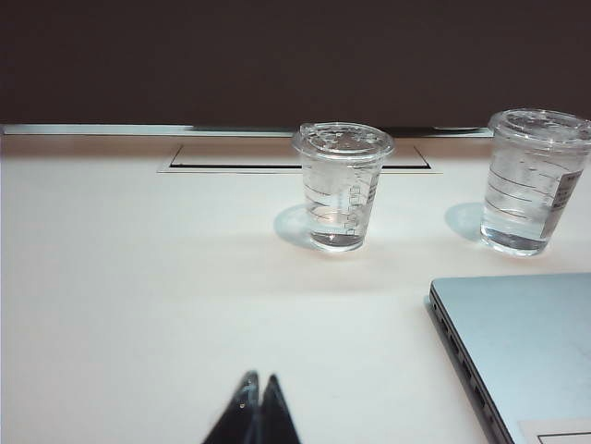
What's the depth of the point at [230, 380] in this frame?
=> 28.5 cm.
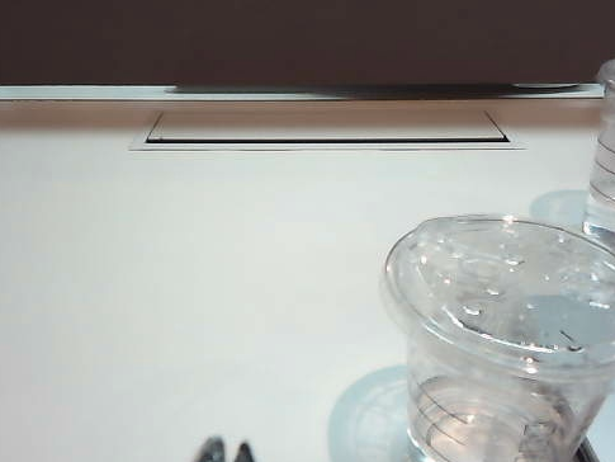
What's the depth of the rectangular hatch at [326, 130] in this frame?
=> 63.9 cm.
